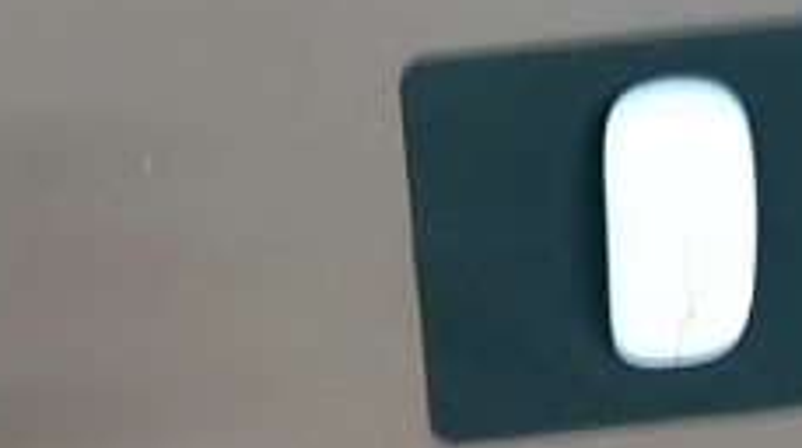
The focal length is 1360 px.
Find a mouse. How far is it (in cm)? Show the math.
Position in the image: (677, 222)
Opposite edges: (681, 75), (681, 365)
Apparent size = 365 - 75 = 290 px
Physical size ≈ 11.7 cm
Depth = focal length × physical size / apparent size = 1360 × 11.7 / 290 = 54.9 cm
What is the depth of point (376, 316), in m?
0.555
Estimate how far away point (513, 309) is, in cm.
55.6
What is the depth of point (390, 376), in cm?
56.2
